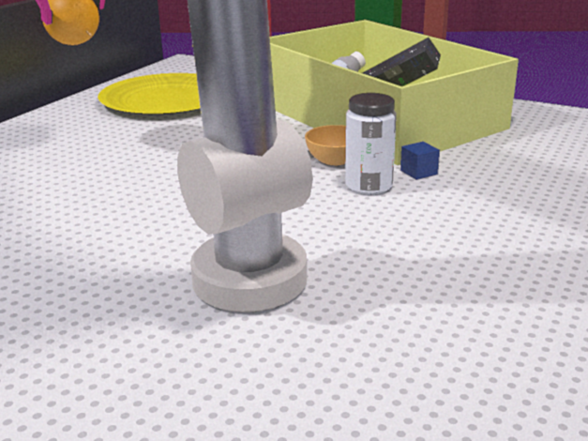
- Measure how much further back point 302,63 is relative to point 404,342. [centimeters]
= 51.7
- What distance is the cube at 419,160 from the camera at in centimeters?
= 104.5
- whats closer to the camera the jar at 370,143 or the plate at 153,94
= jar
- Give the depth of the bowl at 329,139 relative to the camera. [centimeters]
= 115.4
- Can you tell how far point 392,152 is from the camera in centimeters?
= 99.9
- Between point 435,332 and the bowl at 329,139, how far is it in centimeters?
= 49.6
- How far do you reckon the jar at 370,143 is from the plate at 153,94 in centimeters?
= 60.5
